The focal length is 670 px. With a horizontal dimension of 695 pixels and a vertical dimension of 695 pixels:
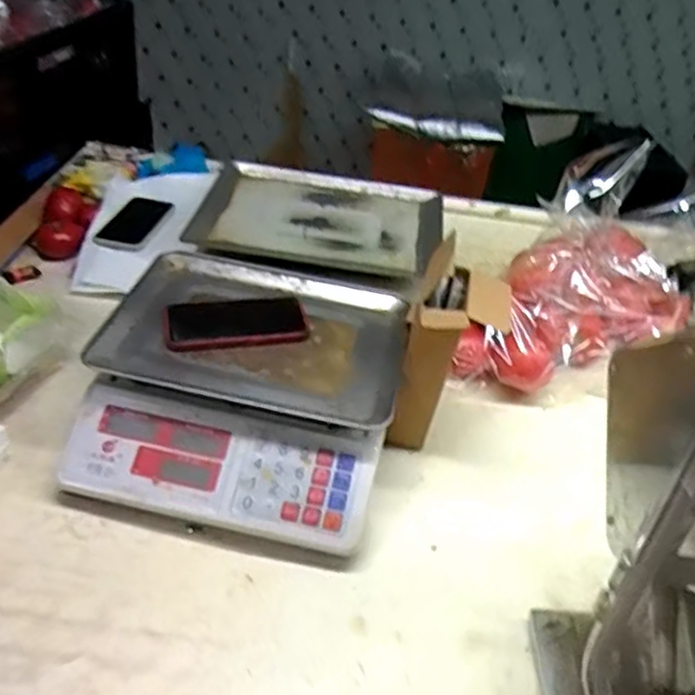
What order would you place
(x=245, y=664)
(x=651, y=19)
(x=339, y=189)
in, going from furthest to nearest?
1. (x=651, y=19)
2. (x=339, y=189)
3. (x=245, y=664)

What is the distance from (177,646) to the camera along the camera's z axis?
0.60m

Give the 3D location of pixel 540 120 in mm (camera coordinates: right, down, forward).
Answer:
(723, -850, 2465)

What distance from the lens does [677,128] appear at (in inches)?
98.30

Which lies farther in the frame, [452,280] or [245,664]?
[452,280]

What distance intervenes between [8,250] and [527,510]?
0.81m

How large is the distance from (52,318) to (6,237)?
0.27 meters

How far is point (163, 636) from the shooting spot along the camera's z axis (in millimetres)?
605

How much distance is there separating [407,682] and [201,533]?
0.793 feet

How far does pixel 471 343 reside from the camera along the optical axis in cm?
87.3

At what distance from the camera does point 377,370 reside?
743 mm

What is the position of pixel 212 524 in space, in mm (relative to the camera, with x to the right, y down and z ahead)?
(-134, 176, 671)

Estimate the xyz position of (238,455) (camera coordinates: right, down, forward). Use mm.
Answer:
(-111, 110, 686)

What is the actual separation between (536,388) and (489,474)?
14.0 centimetres

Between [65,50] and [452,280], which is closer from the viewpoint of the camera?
[452,280]

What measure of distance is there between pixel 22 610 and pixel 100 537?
8.9 centimetres

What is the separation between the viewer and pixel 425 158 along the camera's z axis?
2.22m

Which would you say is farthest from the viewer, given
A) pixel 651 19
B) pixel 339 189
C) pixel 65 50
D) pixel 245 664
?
pixel 651 19

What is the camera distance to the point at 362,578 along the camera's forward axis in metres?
0.67

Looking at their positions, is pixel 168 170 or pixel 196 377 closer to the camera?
pixel 196 377

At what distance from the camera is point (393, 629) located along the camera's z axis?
63.2 cm

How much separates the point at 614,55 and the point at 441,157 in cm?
81.2

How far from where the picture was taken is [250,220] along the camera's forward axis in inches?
37.00
